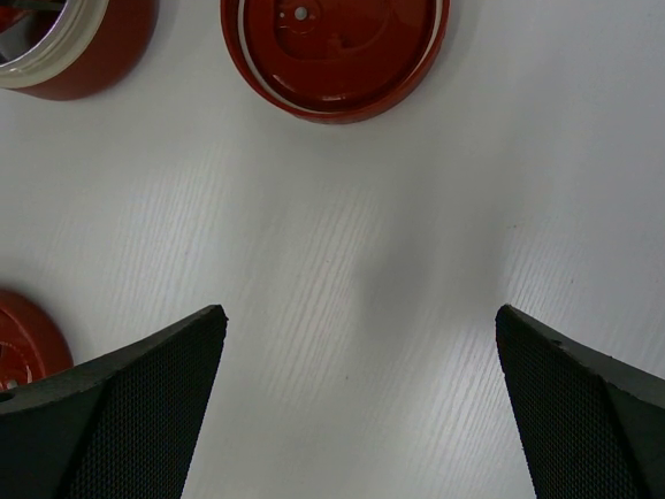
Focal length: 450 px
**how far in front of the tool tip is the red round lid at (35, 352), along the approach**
around 4.6cm

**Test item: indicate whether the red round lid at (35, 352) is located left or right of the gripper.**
left

